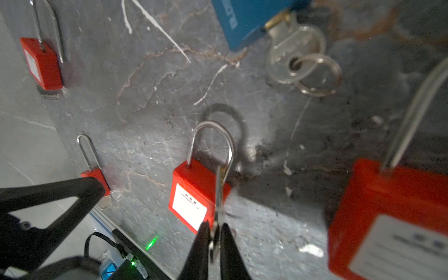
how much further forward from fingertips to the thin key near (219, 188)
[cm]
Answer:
1.1 centimetres.
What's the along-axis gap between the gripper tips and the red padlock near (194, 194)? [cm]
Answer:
1.6 centimetres.
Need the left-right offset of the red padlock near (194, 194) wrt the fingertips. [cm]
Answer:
1.2 centimetres to the left.
